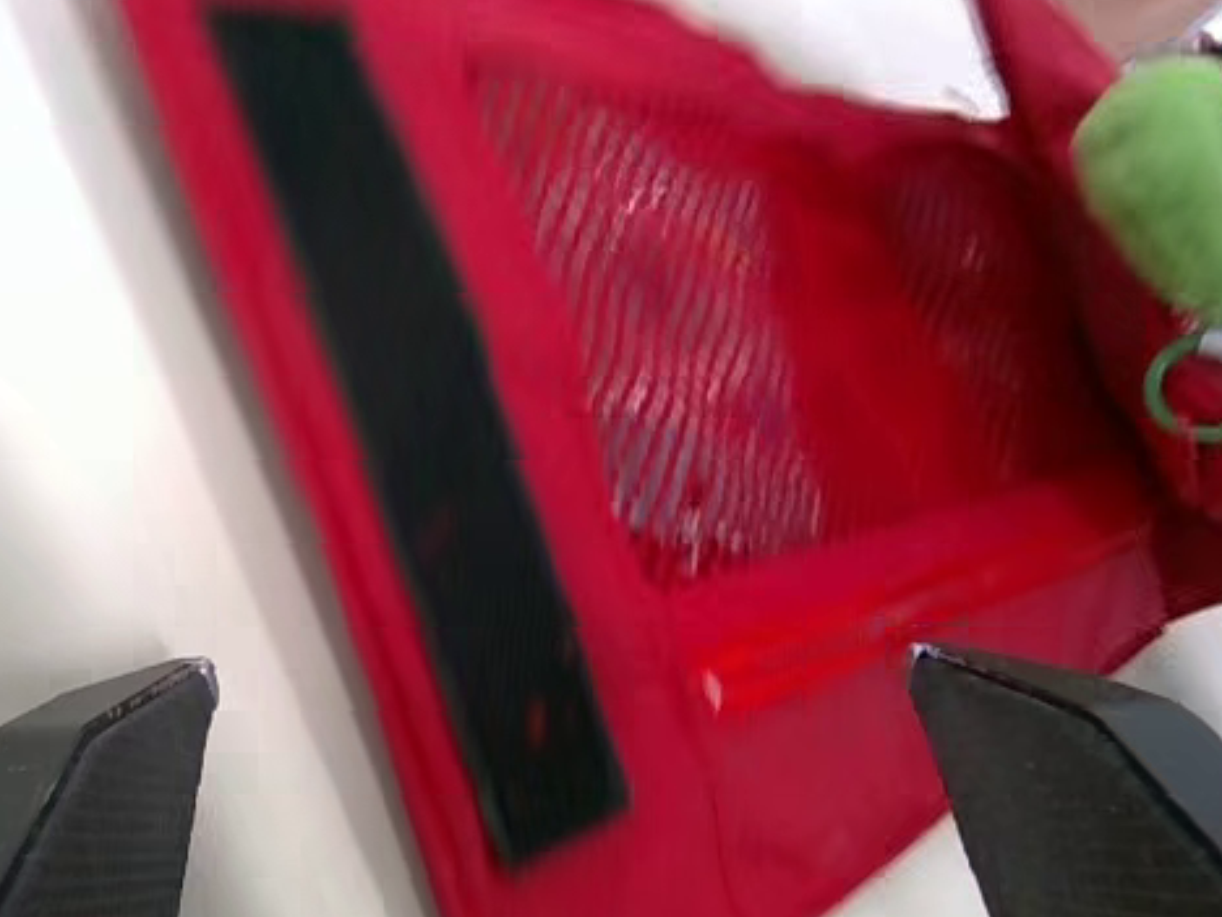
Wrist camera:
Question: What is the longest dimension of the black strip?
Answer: 10.7cm

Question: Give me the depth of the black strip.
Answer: 11.8cm

